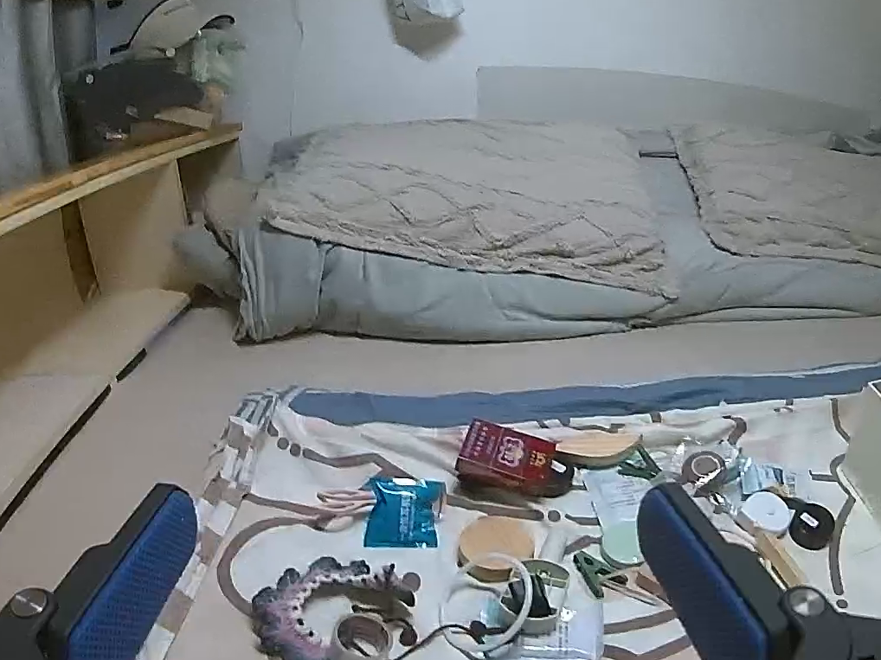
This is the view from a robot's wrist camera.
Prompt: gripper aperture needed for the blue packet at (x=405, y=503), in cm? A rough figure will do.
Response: 6

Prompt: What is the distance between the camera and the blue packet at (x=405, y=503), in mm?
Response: 455

